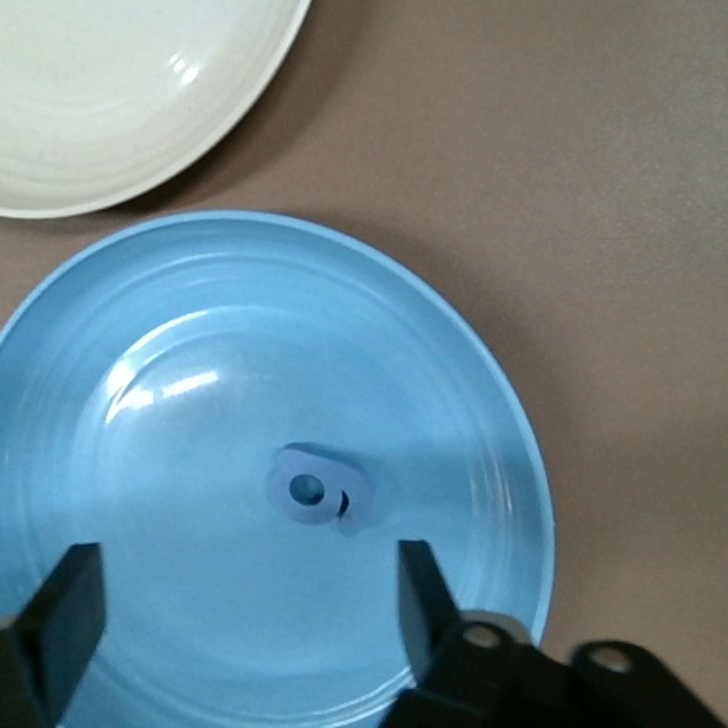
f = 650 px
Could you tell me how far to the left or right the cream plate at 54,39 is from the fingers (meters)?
0.074 left

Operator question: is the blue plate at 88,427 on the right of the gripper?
no

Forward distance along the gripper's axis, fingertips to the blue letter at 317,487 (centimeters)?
4.8

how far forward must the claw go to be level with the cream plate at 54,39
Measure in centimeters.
8.9

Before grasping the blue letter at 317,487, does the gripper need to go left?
no

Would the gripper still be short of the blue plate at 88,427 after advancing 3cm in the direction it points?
yes

